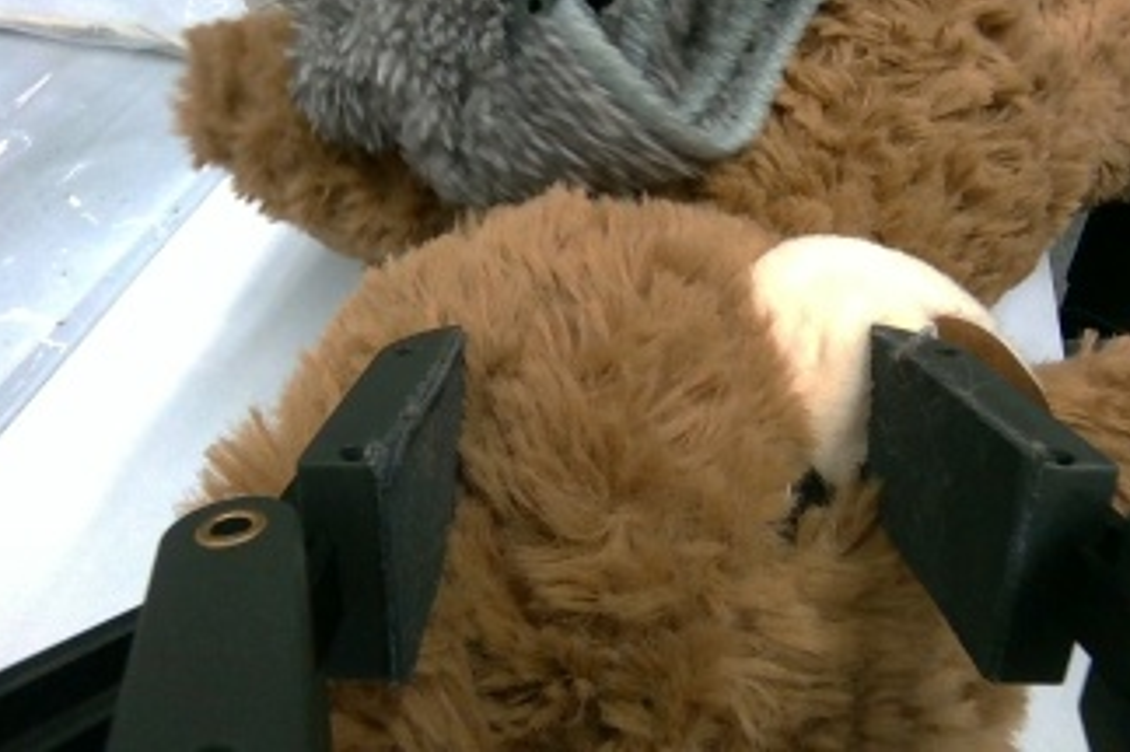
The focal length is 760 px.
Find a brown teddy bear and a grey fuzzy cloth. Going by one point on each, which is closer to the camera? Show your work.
Brown teddy bear: at (645, 624), depth ≈ 8.6 cm
Grey fuzzy cloth: at (599, 99), depth ≈ 14.2 cm
Comparison: 8.6 < 14.2
Answer: brown teddy bear
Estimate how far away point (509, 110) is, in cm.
14.7
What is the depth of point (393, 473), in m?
0.069
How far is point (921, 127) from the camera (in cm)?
15.9
